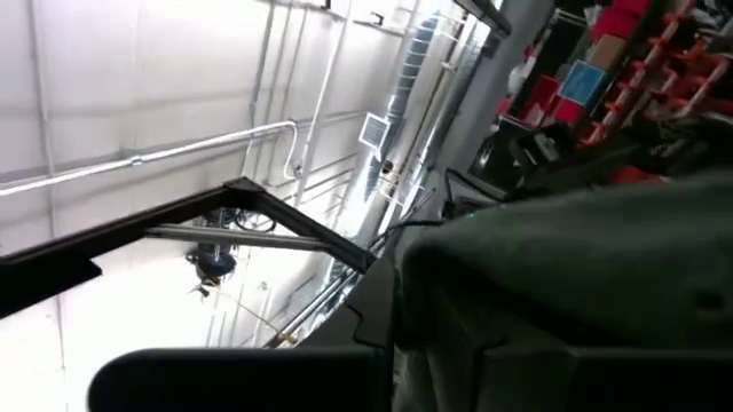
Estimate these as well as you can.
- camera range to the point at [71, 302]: 217.7 cm
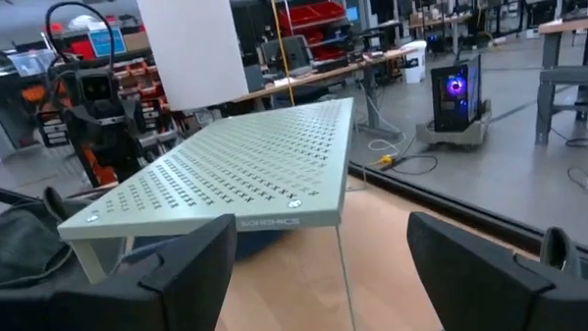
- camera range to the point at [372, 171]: 55.5 cm
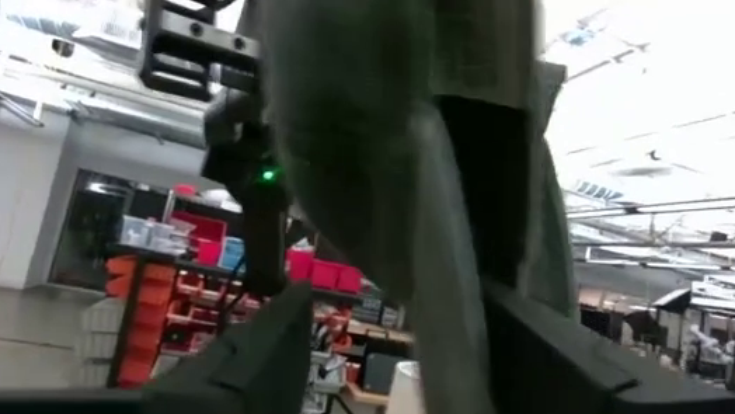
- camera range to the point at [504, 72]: 10.5 cm
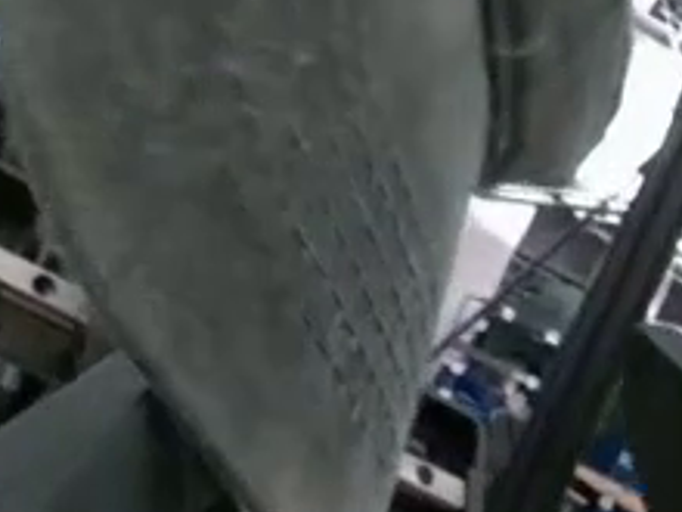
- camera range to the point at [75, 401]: 8.5 cm
